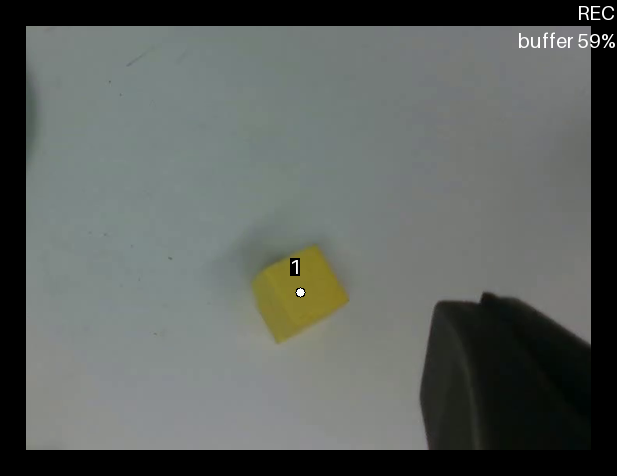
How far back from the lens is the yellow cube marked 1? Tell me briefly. 14 in or so.
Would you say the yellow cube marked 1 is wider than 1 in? yes
